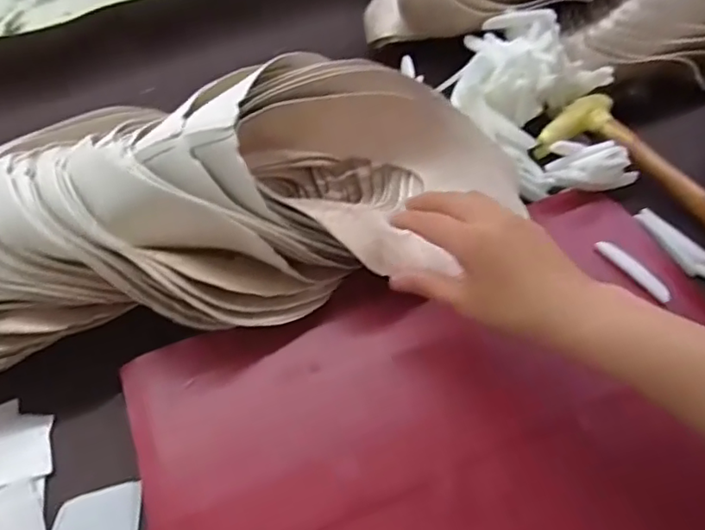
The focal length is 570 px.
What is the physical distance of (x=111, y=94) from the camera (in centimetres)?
68.6

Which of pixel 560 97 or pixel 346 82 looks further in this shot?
pixel 560 97

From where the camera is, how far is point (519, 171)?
0.516 meters

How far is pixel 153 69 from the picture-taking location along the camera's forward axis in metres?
0.692

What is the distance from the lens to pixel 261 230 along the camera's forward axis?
404mm

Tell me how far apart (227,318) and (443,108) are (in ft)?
0.798

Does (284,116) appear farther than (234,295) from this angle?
Yes

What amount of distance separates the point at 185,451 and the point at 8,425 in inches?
6.23

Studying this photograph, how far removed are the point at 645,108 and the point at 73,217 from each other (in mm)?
534

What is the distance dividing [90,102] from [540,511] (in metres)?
0.643

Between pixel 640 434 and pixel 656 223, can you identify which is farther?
pixel 656 223

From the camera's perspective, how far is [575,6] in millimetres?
591

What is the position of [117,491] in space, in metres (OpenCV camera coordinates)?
(-0.163, 0.157, 0.389)

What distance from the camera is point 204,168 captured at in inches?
15.52

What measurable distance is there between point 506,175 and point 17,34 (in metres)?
0.535

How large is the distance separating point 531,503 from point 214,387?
225 mm

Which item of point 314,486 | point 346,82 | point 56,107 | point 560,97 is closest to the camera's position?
point 314,486

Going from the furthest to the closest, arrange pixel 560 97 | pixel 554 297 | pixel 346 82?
1. pixel 560 97
2. pixel 346 82
3. pixel 554 297

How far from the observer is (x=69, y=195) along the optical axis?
38.6 centimetres

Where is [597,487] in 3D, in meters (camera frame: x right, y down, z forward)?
(0.151, 0.137, 0.354)

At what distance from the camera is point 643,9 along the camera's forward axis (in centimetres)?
55.0

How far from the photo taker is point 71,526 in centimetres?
38.1

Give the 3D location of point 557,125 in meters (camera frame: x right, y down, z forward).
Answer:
(0.186, -0.126, 0.521)
